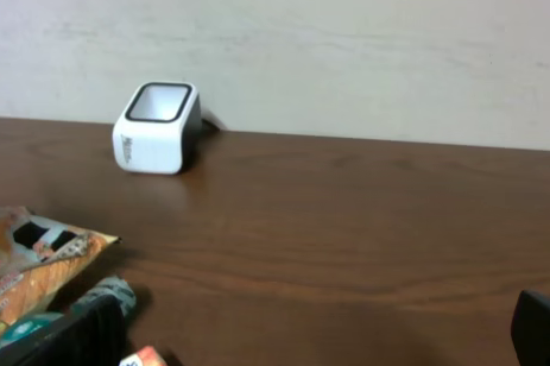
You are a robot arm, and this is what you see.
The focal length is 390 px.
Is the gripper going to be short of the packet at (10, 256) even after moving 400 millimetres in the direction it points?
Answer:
no
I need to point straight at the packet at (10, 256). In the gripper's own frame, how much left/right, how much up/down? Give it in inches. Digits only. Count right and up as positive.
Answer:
-8.9, -3.6
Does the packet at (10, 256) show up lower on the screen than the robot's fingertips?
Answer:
no
